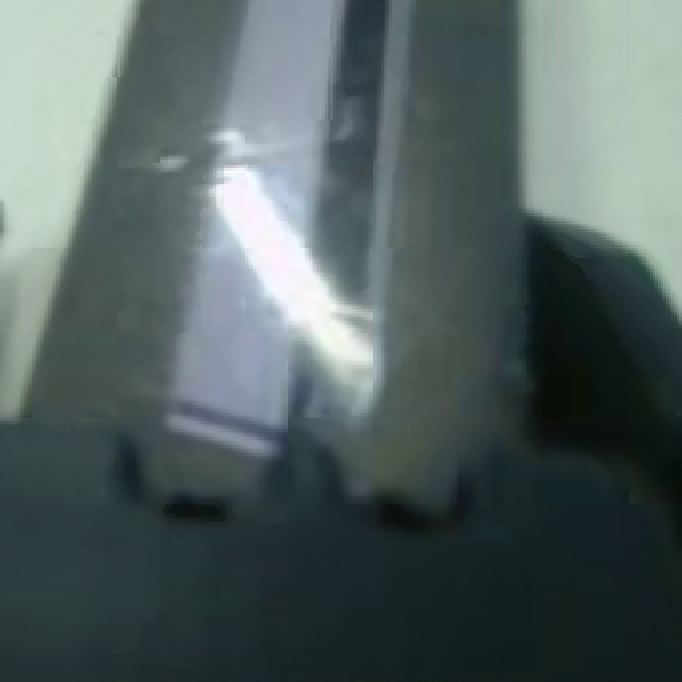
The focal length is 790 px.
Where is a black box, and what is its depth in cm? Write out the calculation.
Position in the image: (297, 262)
Edges: (95, 166), (519, 178)
Span in pixels = √((519 − 95)² + (178 − 166)²) = 424 px
True span ≈ 5.1 cm
Depth = focal length × true span ÷ span in pixels = 790 × 5.1 ÷ 424 = 9.5 cm
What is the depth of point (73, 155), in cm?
13.1
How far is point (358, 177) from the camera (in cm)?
9.4
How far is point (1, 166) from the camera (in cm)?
13.1
